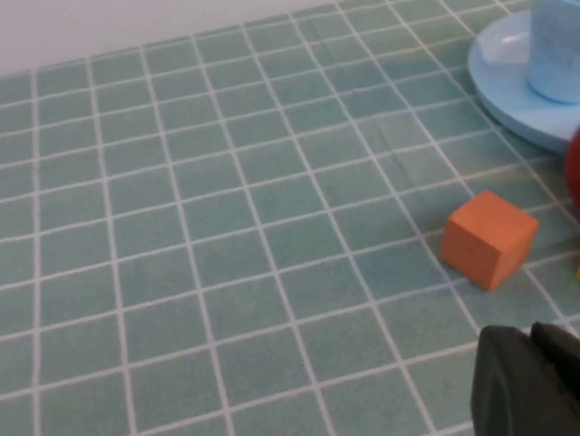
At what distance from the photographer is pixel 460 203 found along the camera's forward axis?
40.6 centimetres

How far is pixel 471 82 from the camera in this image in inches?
19.54

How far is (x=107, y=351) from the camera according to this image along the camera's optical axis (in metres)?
0.346

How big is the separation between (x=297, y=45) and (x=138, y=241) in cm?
25.3

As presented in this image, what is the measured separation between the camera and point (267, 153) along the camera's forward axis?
454 millimetres

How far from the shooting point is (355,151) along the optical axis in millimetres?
448

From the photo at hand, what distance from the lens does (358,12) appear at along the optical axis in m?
0.583

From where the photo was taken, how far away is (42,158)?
46.6 centimetres

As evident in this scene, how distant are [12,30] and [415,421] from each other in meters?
0.460

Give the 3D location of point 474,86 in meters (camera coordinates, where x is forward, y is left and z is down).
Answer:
(0.474, -0.145, -0.103)

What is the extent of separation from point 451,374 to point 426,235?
9.7 cm

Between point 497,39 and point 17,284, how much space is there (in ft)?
1.375

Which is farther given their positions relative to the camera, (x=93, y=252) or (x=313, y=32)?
(x=313, y=32)

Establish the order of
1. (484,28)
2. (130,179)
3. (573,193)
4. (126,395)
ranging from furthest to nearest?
(484,28)
(130,179)
(573,193)
(126,395)

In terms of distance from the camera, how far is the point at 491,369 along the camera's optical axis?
0.344 feet

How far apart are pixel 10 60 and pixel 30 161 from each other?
0.442ft

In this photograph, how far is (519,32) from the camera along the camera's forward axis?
521 millimetres

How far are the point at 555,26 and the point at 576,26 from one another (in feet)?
0.047

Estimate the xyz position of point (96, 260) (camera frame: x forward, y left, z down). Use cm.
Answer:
(39.3, 12.6, 2.8)

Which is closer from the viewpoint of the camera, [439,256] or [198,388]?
[198,388]

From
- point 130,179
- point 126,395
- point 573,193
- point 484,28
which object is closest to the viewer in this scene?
point 126,395

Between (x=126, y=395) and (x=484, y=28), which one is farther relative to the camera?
(x=484, y=28)

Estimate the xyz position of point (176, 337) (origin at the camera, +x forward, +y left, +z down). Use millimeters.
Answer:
(349, 66, 69)
